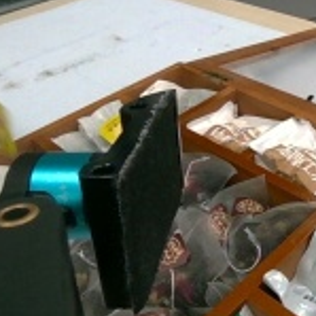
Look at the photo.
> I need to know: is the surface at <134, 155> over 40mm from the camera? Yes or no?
Yes
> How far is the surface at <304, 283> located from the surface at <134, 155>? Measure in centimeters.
16cm
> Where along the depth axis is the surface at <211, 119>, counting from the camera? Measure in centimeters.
32cm
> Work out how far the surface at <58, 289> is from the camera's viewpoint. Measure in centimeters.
6cm
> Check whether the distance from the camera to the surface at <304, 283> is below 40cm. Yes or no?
Yes
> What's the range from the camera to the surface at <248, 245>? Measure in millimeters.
225mm
